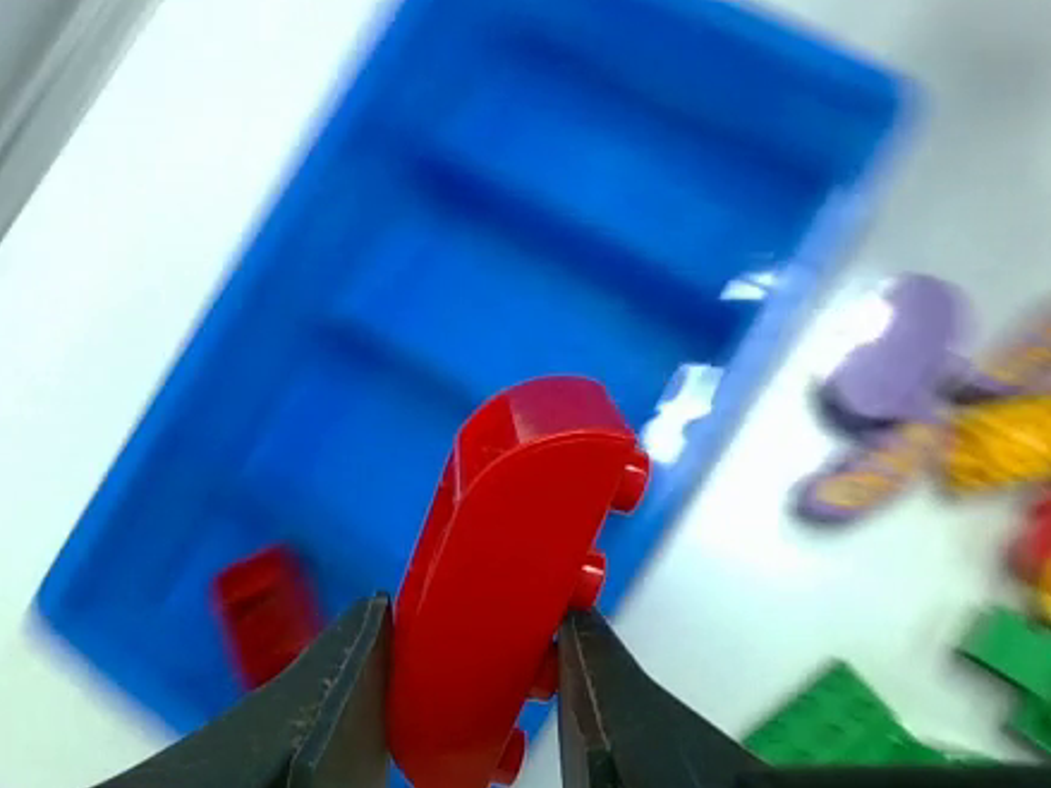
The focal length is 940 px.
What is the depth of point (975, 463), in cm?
37.0
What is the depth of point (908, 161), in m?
0.403
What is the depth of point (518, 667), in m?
0.140
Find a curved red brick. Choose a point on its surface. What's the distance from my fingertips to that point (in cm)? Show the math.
Where the fingertips would meet: pixel (476, 618), depth ≈ 14.9 cm
Curved red brick: pixel (515, 525), depth ≈ 12.7 cm
Forward = object depth - fingertip depth = 12.7 - 14.9 = -2.2 cm
Right of the fingertips ≈ 0.6 cm
Down from the fingertips ≈ -1.5 cm
Total distance = sqrt(forward^2 + right^2 + down^2) = sqrt((-2.2)^2 + 0.6^2 + (-1.5)^2) = 2.7 cm
